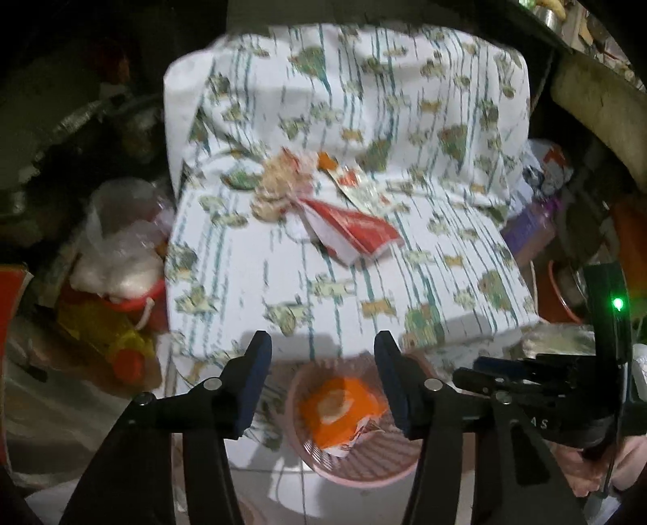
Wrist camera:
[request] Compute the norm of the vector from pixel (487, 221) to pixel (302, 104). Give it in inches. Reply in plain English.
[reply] The distance is about 16.2 inches.
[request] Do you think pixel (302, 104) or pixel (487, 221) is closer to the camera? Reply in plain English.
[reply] Looks like pixel (302, 104).
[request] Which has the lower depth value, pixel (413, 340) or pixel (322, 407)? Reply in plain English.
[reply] The closer one is pixel (413, 340).
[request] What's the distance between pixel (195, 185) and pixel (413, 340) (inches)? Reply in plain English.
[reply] The distance is about 15.1 inches.
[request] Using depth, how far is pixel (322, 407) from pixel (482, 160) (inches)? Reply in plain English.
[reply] 20.9 inches or so.
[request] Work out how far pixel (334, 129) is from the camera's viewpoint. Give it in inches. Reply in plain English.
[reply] Maybe 14.5 inches.
